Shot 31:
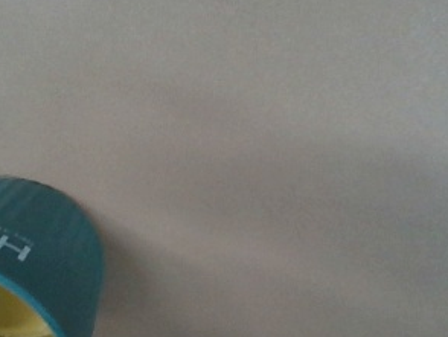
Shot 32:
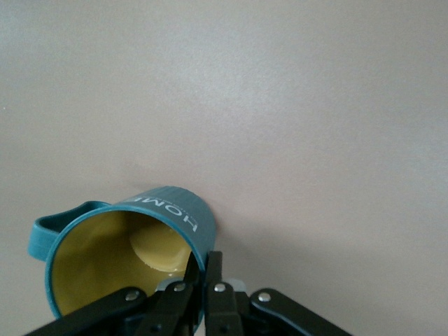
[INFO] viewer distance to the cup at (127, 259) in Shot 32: 0.208 m.
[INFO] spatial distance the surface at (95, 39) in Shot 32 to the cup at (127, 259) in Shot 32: 0.196 m.
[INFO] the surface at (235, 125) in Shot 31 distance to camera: 0.240 m.
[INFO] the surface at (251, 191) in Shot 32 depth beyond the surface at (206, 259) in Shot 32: 0.089 m.
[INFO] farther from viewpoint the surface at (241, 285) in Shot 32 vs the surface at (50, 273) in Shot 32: The surface at (241, 285) in Shot 32.
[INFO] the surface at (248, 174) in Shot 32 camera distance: 0.241 m.
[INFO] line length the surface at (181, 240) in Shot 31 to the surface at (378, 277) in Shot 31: 0.087 m.
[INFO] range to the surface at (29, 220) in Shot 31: 0.193 m.
